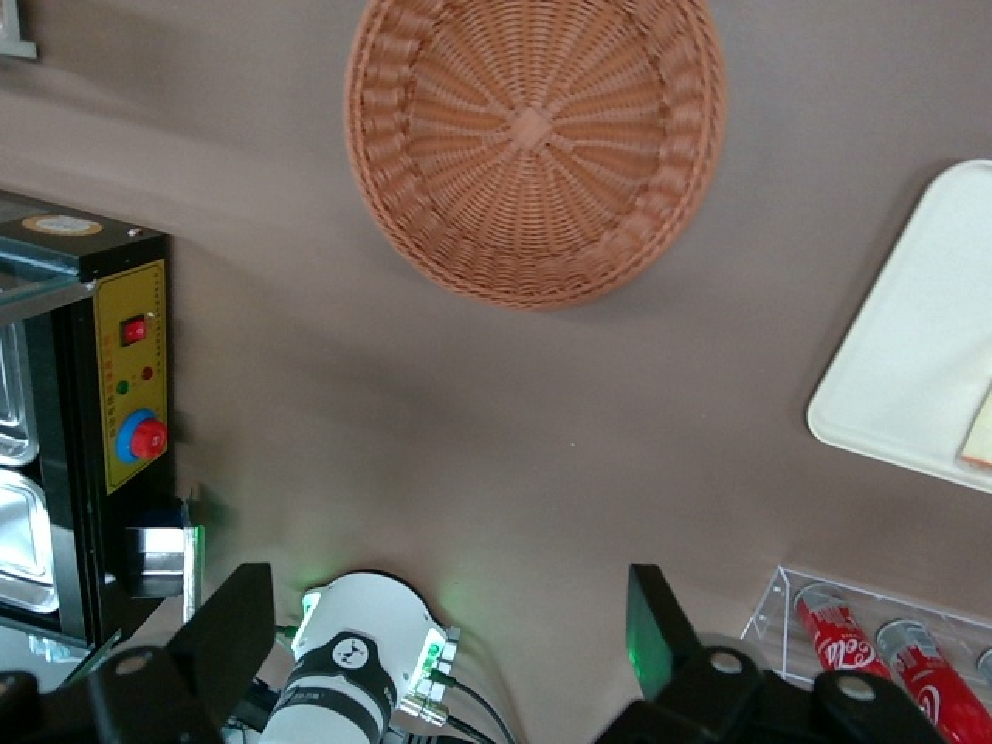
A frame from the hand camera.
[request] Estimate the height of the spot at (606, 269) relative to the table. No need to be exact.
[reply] Relative to the table, the height of the spot at (606, 269) is 44 millimeters.
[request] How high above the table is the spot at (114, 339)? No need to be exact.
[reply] Measured up from the table, the spot at (114, 339) is at 91 millimeters.
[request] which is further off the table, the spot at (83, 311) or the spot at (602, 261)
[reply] The one that's higher is the spot at (83, 311).
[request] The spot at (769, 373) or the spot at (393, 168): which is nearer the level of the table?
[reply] Of the spot at (769, 373) and the spot at (393, 168), the spot at (769, 373) is lower.
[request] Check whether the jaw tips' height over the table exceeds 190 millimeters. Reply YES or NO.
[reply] YES
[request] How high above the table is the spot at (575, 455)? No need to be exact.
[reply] Relative to the table, the height of the spot at (575, 455) is 0 millimeters.
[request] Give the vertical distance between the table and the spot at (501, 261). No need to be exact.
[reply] Measured up from the table, the spot at (501, 261) is at 20 millimeters.
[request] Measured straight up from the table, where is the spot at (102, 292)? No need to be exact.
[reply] Relative to the table, the height of the spot at (102, 292) is 102 millimeters.
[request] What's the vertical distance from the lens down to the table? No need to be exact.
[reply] The camera is 553 millimeters above the table.
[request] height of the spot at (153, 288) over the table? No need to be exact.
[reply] Measured up from the table, the spot at (153, 288) is at 35 millimeters.
